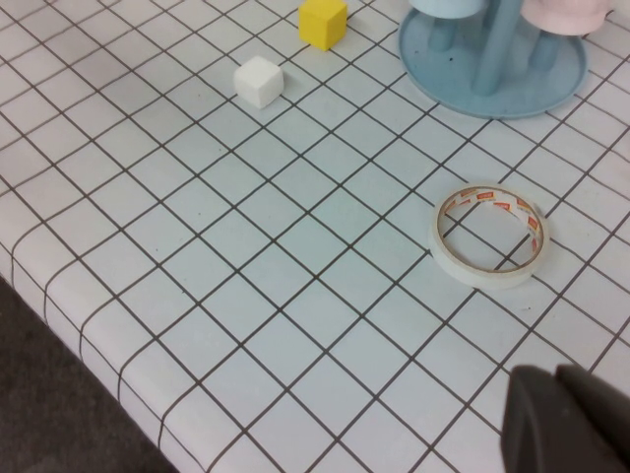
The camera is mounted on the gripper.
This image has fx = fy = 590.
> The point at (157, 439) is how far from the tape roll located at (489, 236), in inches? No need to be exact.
Roughly 12 in
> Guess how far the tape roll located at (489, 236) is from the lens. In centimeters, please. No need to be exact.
Roughly 50 cm
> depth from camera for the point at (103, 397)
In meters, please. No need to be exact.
Roughly 1.24 m
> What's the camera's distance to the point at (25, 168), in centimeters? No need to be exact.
Roughly 53 cm
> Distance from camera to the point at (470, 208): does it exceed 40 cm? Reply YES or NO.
YES
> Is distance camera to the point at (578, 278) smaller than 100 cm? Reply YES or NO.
YES
